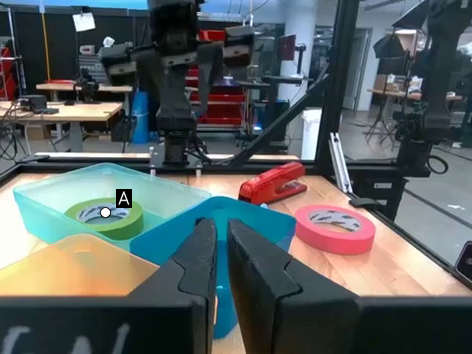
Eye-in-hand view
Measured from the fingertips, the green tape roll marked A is 44 cm away.
